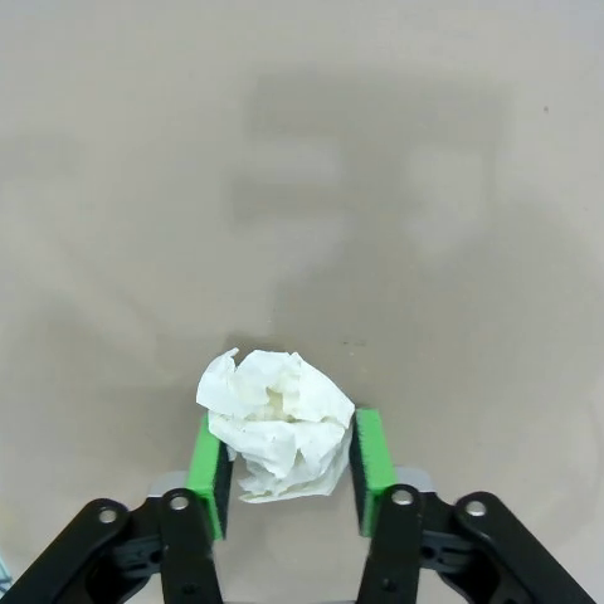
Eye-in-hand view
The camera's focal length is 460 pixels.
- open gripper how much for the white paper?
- That'd be about 4.1 centimetres.
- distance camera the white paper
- 12.9 centimetres or so.
